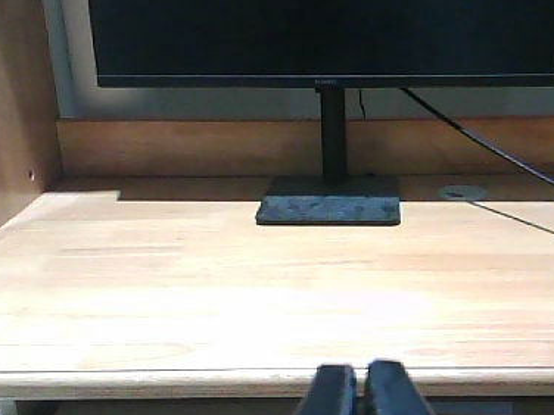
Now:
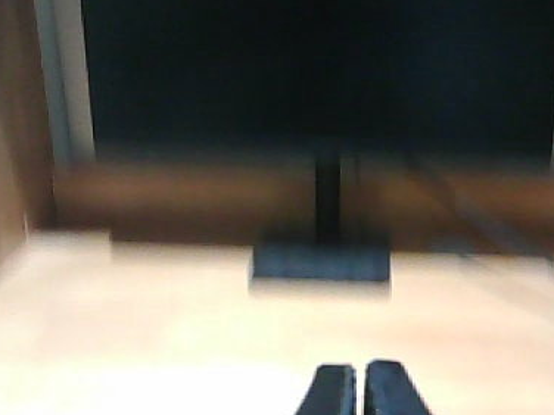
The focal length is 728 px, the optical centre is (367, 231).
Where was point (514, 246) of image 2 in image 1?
[525, 183]
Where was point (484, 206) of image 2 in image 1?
[493, 148]
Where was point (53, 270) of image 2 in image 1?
[61, 214]
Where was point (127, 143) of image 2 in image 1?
[130, 82]
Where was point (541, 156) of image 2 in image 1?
[548, 82]
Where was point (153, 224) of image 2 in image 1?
[160, 175]
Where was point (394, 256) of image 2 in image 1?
[403, 195]
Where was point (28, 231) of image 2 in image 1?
[35, 182]
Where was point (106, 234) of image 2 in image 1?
[113, 185]
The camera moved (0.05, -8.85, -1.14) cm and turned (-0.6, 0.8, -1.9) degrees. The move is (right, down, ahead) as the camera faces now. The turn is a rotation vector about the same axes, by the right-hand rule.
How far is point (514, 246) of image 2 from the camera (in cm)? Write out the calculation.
Match in image 1: (525, 183)
Lens distortion: small
With the camera's turn undone = (525, 183) rotated by (0.6, -0.8, 1.9) degrees = (516, 181)
Parallax in y = 181 - 246 = -65 px
Pixels from centre = 181 - 231 = -50 px
Depth = (focal length × move down - pixels from centre × move ahead) / parallax = (728 × (-8.85) - (-50) × (-1.14)) / (-65) = (-6442.8 - 57) / (-65) = -6499.8 / (-65) = 100.0 cm
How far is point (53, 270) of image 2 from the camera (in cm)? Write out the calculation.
Match in image 1: (61, 214)
Lens distortion: small
With the camera's turn undone = (61, 214) rotated by (0.6, -0.8, 1.9) degrees = (50, 196)
Parallax in y = 196 - 270 = -74 px
Pixels from centre = 196 - 231 = -35 px
Depth = (focal length × move down - pixels from centre × move ahead) / parallax = (728 × (-8.85) - (-35) × (-1.14)) / (-74) = (-6442.8 - 39.9) / (-74) = -6482.7 / (-74) = 87.6 cm
